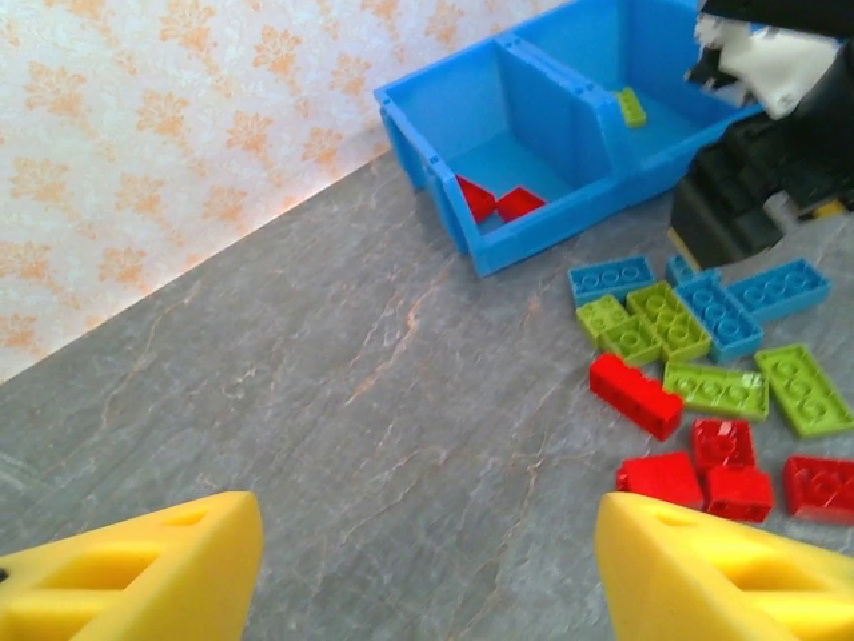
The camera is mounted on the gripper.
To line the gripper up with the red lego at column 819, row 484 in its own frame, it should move 22.8 cm right and 14.4 cm down.
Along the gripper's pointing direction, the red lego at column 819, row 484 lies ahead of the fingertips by 16.5 cm.
